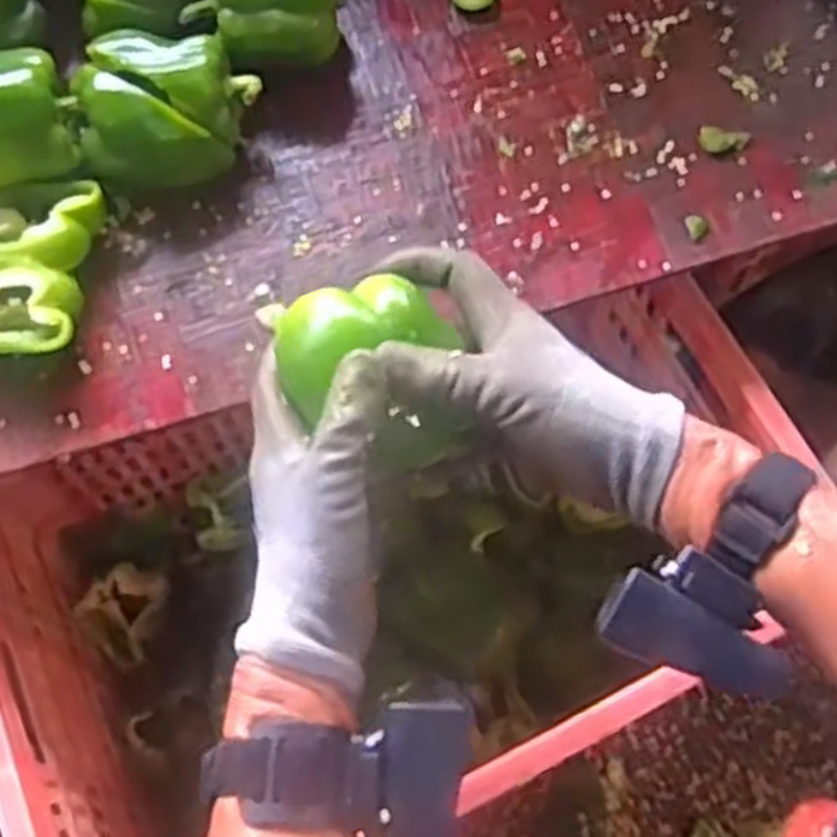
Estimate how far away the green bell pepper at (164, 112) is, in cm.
63.1
